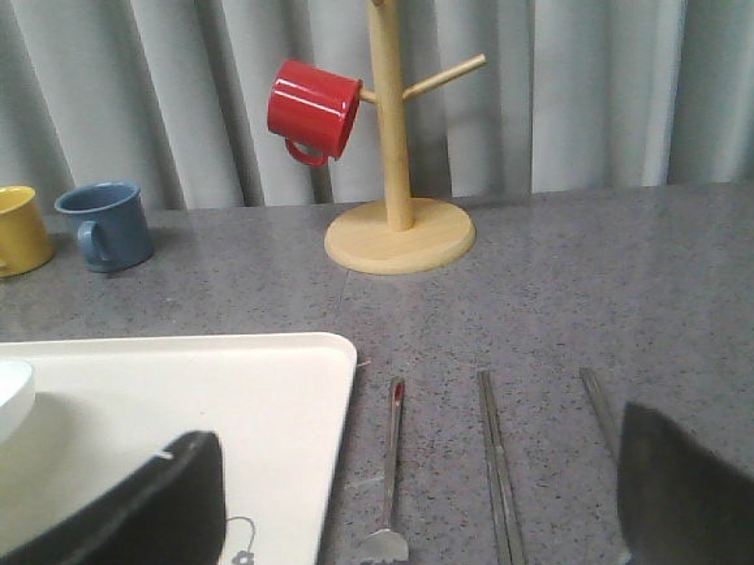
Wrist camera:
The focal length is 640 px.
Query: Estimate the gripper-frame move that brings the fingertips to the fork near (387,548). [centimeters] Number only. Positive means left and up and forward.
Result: 1.7, -16.7, 16.8
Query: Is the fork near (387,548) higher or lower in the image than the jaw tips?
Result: lower
